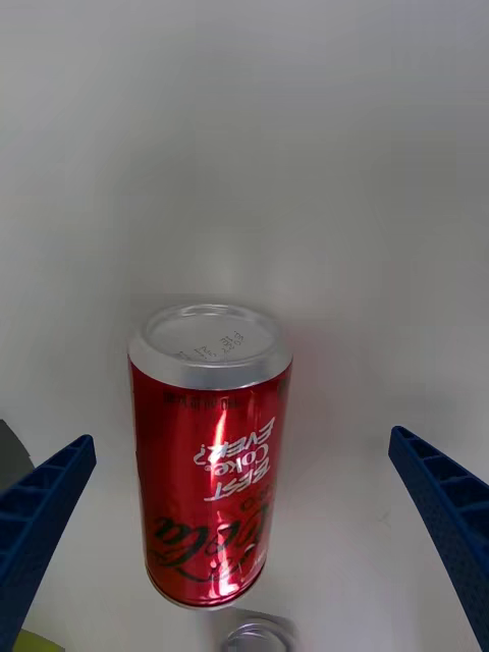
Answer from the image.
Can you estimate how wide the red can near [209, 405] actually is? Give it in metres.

Roughly 0.048 m.

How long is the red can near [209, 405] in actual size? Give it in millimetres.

That's around 112 mm.

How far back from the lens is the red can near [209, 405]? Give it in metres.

It's 0.110 m away.

